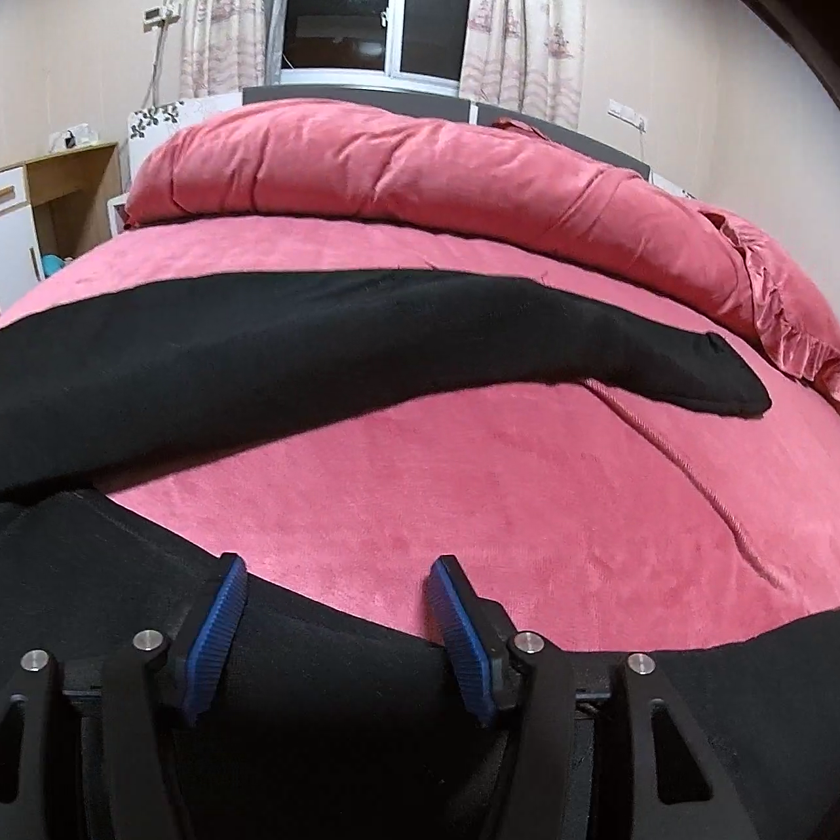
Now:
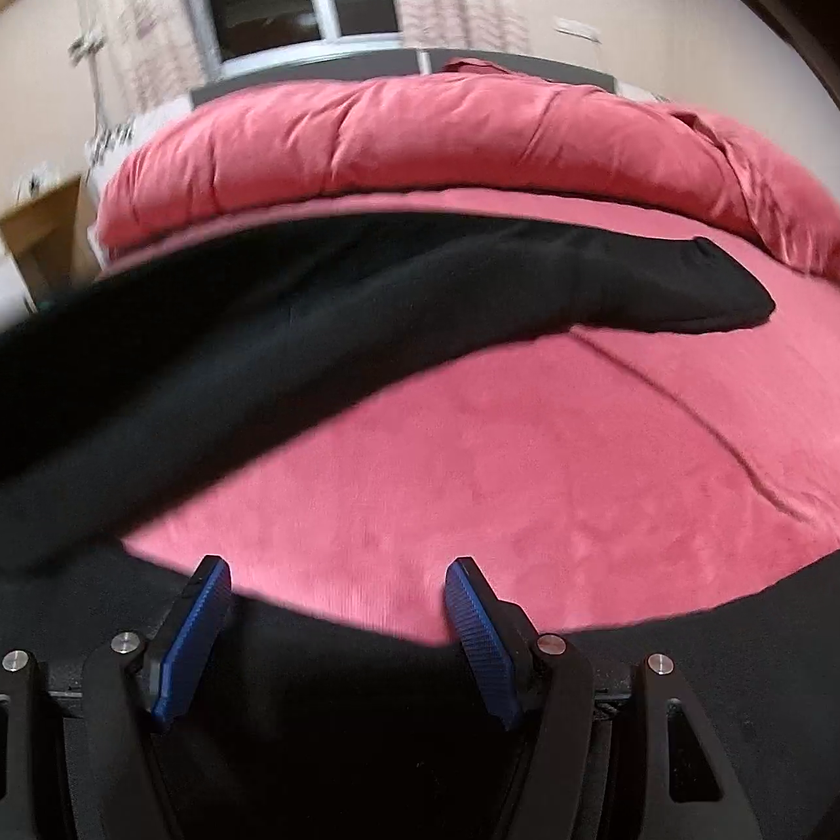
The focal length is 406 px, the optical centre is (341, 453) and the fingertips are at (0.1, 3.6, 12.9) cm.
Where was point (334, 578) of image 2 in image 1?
[358, 578]
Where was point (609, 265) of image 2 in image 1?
[634, 334]
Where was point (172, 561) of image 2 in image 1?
[176, 532]
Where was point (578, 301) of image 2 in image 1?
[605, 357]
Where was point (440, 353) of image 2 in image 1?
[471, 378]
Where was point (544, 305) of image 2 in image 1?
[570, 355]
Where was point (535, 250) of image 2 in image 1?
[571, 304]
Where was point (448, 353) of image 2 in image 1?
[478, 379]
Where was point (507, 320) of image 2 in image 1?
[534, 360]
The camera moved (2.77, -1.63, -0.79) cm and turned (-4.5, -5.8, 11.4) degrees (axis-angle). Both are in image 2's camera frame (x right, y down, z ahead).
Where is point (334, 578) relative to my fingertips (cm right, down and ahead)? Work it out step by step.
In image 1: (358, 578)
Lens distortion: small
Corrected for the turn = (358, 578) rotated by (4.5, 5.8, -11.4) degrees = (420, 536)
Parallax in x = 420 − 334 = 86 px
Pixels from centre = 420 − 341 = 79 px
Depth = (focal length × move right − pixels from centre × move ahead) / parallax = (406 × 2.77 − 79 × (-0.79)) / 86 = (1124.62 − (-62.41)) / 86 = 1187.03 / 86 = 13.8 cm
Right of the camera = (x − centre x) × depth / focal length = (334 − 341) × 13.8 / 406 = -0.2 cm
Down from the camera = (y − centre y) × depth / focal length = (578 − 453) × 13.8 / 406 = 4.2 cm
From the fingertips = (right, down, depth) − fingertips = (-0.2, 4.2, 13.8) − (0.1, 3.6, 12.9) = (-0.3, 0.6, 0.9) cm
If I closed now, would that point be between the fingertips? maybe
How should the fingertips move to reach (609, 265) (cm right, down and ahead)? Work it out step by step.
In image 1: (634, 334)
Lens distortion: too large to triangulate
Estimated depth ≈ 18.5 cm
Right of the camera ≈ 16.2 cm
Down from the camera ≈ -11.4 cm
From the fingertips = (right, down, depth) − fingertips = (16.2, -11.4, 18.5) − (0.1, 3.6, 12.9) = (16.1, -15.0, 5.6) cm
If I closed now, would that point be between the fingertips? no
